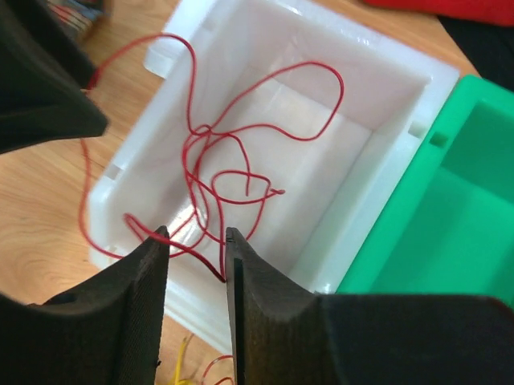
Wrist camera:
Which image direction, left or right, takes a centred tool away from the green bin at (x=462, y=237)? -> Left.
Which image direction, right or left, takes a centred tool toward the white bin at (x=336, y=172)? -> Right.
